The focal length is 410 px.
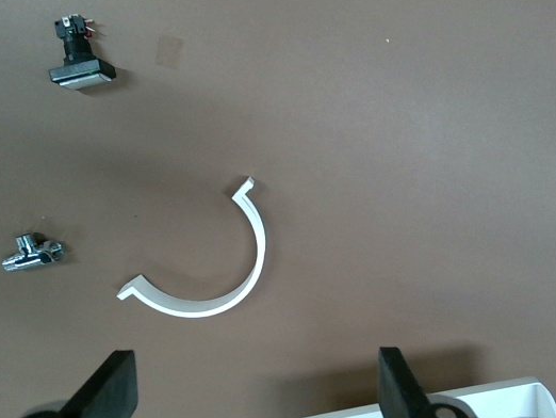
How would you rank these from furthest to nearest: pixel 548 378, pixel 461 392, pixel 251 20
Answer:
pixel 548 378
pixel 461 392
pixel 251 20

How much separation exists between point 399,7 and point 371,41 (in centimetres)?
4.1

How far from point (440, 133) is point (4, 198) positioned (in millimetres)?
467

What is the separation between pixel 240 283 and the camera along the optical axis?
1.532ft

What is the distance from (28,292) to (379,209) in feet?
1.331

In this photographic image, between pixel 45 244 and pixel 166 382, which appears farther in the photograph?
pixel 166 382

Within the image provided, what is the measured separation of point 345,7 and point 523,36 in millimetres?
180

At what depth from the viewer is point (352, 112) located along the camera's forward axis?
41.9cm

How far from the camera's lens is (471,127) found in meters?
0.422

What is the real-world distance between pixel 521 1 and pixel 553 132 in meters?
0.136

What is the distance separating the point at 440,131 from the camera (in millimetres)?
424

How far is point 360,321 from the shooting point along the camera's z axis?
1.571 ft

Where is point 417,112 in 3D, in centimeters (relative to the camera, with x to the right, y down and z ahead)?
(14.3, -9.9, 41.9)

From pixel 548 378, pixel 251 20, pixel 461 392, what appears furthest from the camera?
pixel 548 378

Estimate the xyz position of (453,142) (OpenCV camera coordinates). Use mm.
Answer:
(184, -70, 426)

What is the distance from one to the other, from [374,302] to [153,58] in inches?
13.90

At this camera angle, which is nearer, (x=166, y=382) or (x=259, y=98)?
(x=259, y=98)

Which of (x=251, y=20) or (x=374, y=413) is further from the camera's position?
(x=374, y=413)

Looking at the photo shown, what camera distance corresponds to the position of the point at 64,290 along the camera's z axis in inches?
18.55

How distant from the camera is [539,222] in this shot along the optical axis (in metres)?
0.448

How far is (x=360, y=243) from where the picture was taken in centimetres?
45.5

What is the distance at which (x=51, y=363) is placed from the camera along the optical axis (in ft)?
1.625

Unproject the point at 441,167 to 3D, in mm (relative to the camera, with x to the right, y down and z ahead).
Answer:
(174, -44, 433)
